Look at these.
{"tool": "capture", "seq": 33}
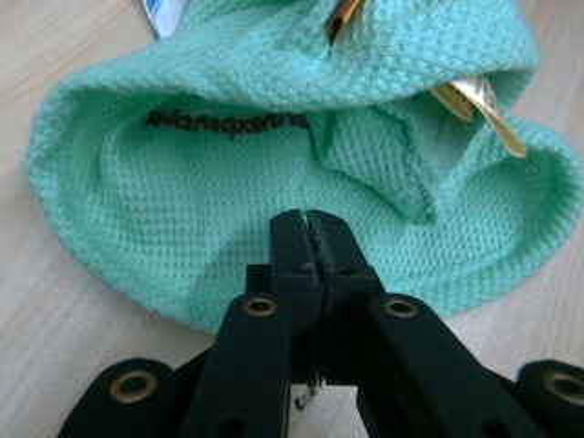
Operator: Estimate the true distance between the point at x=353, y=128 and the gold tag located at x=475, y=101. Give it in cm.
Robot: 3.3
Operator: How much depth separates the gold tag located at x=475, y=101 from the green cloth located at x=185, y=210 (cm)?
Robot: 3.9
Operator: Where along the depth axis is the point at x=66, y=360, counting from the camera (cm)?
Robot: 9.6
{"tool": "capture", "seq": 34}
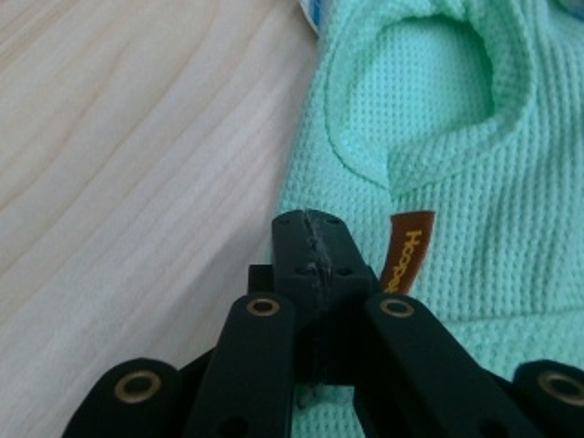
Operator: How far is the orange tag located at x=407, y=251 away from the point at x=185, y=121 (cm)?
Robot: 8.0
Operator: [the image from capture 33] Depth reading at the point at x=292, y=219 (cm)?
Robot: 9.4
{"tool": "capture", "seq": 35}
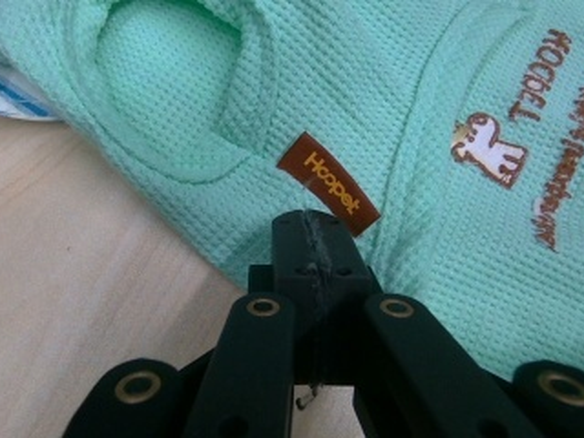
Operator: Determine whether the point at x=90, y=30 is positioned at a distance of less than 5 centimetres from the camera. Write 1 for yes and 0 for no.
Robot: 0
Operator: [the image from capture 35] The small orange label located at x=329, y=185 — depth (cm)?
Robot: 9.9
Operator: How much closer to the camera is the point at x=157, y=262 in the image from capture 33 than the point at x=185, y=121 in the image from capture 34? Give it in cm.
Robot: 2.1
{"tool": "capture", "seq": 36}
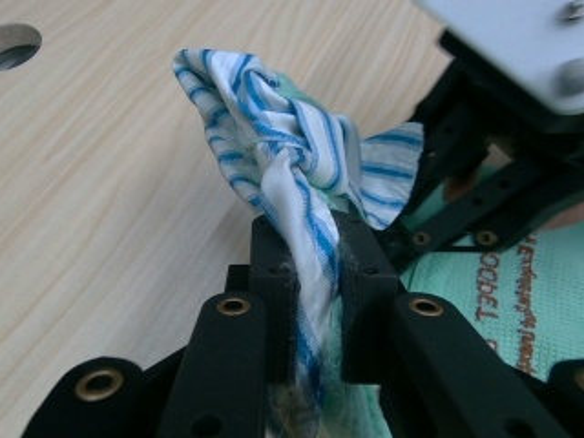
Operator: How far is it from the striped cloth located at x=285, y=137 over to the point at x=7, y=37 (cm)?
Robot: 29.8
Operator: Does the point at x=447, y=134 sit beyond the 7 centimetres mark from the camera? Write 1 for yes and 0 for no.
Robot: 1
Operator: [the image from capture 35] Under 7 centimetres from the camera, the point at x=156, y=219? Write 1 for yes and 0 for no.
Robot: 0
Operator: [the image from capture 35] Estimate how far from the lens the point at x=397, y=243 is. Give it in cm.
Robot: 10.0
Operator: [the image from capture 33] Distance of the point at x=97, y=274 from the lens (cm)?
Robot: 10.1
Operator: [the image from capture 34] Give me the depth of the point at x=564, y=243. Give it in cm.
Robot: 9.9
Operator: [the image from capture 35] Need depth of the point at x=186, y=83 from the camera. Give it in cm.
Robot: 11.4
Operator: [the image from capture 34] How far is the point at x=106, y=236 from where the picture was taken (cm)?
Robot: 11.3
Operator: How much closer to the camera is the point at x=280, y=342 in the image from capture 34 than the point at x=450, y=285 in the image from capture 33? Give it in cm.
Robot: 5.7
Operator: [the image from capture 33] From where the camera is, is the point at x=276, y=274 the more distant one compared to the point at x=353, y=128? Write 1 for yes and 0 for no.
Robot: 0
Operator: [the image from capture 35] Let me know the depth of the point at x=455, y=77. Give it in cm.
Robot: 13.3
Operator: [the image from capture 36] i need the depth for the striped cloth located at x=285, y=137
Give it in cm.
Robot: 9.9
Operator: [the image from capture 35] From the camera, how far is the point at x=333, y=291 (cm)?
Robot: 7.6
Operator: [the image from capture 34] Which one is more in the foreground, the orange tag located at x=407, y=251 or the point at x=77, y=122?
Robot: orange tag located at x=407, y=251
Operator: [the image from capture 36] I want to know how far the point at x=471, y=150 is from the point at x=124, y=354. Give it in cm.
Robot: 16.9
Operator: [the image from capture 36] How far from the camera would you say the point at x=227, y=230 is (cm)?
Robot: 20.6
